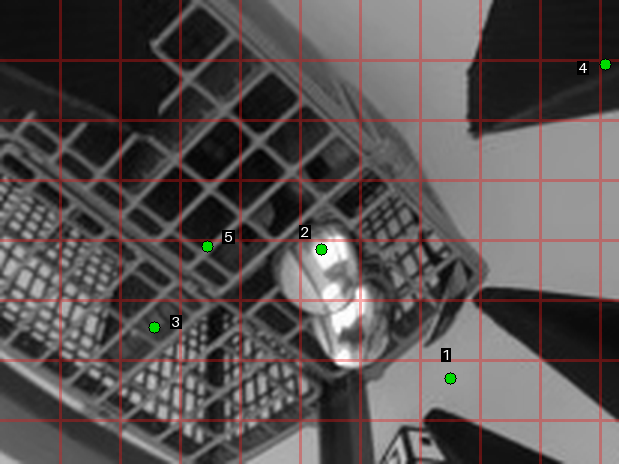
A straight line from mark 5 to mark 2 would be 3.7 cm long.
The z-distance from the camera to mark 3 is 24.0 cm.
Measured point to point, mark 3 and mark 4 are 20.0 cm apart.
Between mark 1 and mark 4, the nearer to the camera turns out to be mark 4.
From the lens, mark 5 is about 22.2 cm away.
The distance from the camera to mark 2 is 22.0 cm.
